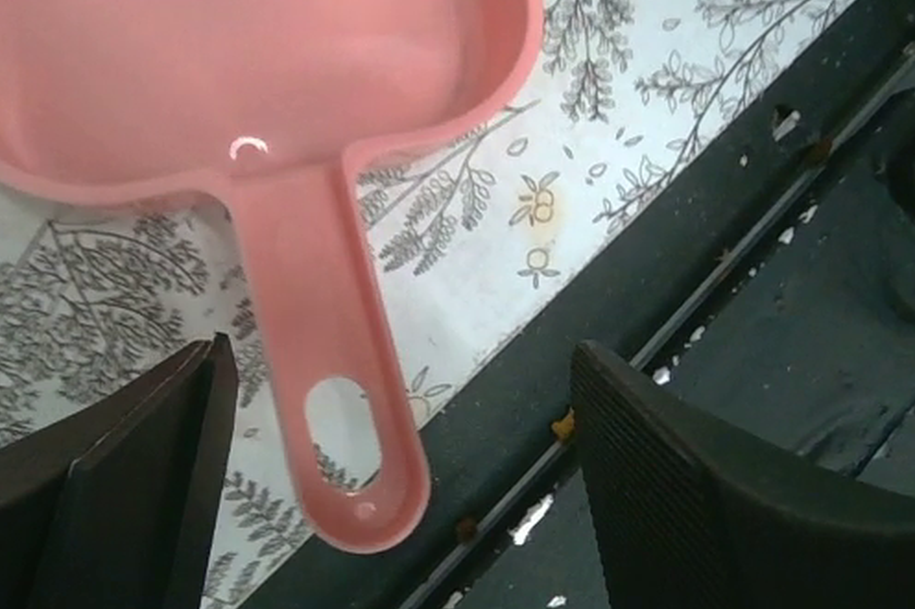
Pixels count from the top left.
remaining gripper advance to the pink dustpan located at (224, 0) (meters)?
0.099 meters
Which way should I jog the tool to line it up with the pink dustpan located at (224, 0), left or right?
left
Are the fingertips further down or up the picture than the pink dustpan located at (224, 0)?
down
